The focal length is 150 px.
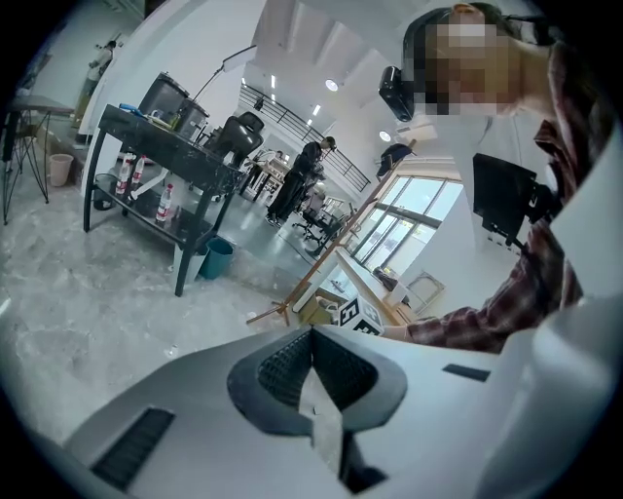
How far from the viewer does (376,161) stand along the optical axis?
552.3 centimetres

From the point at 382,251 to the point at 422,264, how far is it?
65.34 inches

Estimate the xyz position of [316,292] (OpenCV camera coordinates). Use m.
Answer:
(0.072, 0.440, 1.561)

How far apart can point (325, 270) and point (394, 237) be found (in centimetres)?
419.5

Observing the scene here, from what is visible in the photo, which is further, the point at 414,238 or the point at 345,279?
the point at 414,238

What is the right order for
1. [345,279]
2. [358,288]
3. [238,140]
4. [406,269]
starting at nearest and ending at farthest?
[358,288] → [238,140] → [345,279] → [406,269]

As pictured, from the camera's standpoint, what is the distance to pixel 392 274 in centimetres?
404.2

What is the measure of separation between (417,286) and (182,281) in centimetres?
412.8

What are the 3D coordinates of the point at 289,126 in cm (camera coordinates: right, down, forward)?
(-82.0, -503.6, 477.9)

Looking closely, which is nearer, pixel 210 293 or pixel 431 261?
pixel 210 293

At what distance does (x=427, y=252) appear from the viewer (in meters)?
3.14

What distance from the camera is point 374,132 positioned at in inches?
188.97

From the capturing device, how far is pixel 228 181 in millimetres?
647

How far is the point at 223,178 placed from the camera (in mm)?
568

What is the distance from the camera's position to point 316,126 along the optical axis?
16.213 ft

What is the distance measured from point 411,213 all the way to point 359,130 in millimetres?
4047

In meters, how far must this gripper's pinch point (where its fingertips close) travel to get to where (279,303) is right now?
1.42

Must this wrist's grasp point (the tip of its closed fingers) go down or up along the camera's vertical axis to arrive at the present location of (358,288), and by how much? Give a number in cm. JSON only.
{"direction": "down", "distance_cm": 18.8}

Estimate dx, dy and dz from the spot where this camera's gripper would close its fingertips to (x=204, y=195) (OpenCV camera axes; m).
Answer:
(-0.487, -0.314, 0.453)

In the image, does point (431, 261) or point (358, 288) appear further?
point (431, 261)

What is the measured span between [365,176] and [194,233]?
6933 mm

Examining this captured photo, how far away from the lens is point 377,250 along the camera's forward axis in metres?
4.93

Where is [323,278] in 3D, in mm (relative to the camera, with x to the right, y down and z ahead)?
(127, 245, 1370)

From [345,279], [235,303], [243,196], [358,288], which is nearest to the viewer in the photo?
[358,288]

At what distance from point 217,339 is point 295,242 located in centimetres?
195.1

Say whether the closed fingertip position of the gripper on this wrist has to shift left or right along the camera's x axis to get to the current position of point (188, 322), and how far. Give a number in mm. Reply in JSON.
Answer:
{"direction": "left", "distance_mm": 743}

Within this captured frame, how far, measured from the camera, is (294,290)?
1071mm
